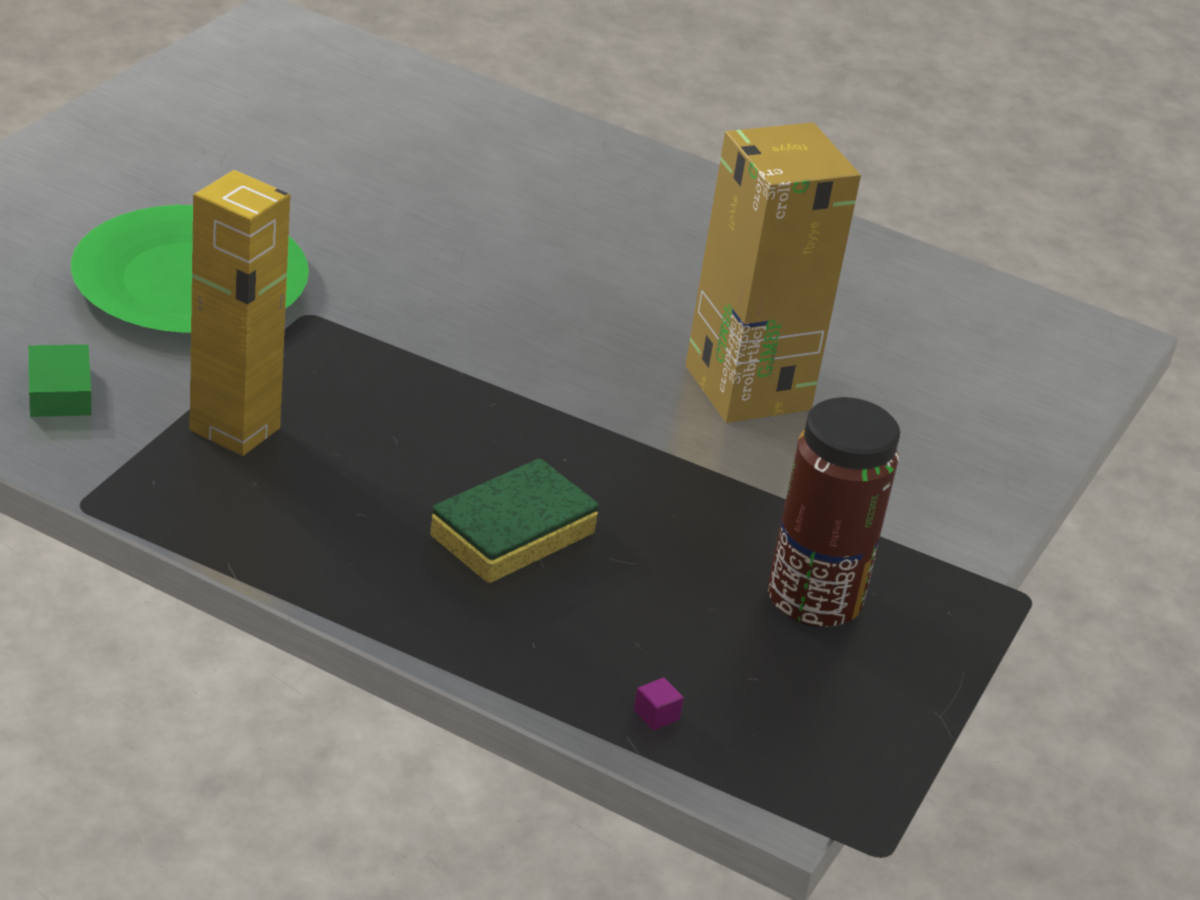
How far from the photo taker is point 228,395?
4.931 ft

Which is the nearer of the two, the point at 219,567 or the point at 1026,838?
the point at 219,567

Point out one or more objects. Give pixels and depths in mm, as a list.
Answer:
- jar (834, 511): 1394 mm
- sponge (514, 520): 1465 mm

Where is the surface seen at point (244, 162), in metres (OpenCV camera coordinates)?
(-0.275, -0.223, 1.820)

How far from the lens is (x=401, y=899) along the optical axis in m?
2.358

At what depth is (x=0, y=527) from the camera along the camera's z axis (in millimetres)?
2741

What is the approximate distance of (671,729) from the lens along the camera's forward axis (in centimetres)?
136.7

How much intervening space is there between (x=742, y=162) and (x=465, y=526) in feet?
1.002

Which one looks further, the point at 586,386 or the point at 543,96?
the point at 543,96

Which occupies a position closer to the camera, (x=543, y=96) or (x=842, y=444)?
(x=842, y=444)

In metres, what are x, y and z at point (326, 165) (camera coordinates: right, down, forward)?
(-0.213, -0.222, 1.831)

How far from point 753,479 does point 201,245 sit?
39.7cm

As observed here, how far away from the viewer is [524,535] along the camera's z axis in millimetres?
1454

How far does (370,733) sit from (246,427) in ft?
3.534

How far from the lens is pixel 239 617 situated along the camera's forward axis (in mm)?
1428

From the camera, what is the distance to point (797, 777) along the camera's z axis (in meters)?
1.347

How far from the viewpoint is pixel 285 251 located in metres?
1.468

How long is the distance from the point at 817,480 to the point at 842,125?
8.059ft
